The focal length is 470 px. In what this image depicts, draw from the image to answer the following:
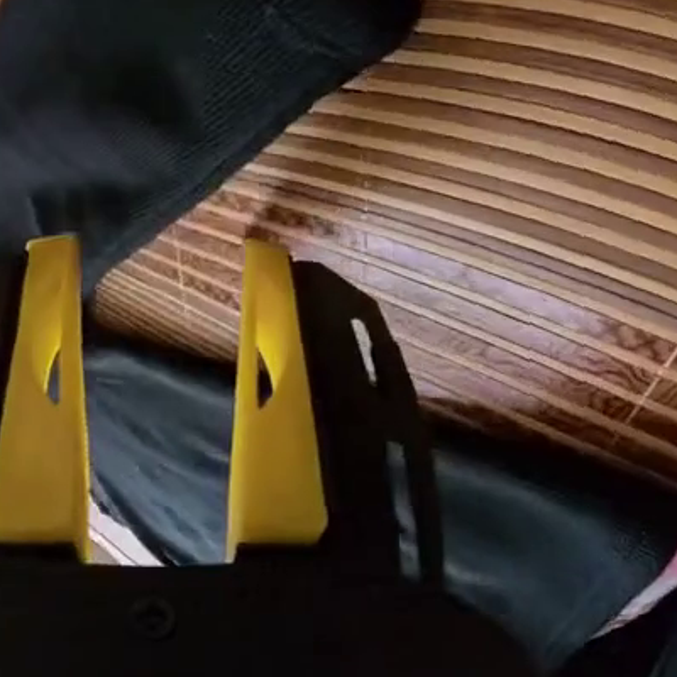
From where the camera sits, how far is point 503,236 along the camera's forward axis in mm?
136

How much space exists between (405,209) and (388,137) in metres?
0.023

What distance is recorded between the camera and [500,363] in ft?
0.548

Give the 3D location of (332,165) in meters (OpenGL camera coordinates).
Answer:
(0.000, 0.053, -0.144)

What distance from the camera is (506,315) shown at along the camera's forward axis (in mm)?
154

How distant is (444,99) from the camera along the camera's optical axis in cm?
11.7

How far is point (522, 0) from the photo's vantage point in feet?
0.302

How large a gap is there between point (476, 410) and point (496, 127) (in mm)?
105

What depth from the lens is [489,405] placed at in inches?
7.13

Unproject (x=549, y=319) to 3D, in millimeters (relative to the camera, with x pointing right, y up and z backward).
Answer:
(66, 4, -148)

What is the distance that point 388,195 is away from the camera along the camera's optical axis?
5.65 inches

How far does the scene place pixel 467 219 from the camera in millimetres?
138

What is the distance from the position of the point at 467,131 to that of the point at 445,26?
1.08 inches

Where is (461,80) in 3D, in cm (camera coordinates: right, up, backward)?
(3.6, 6.2, -11.2)

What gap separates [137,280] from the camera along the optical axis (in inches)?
9.30
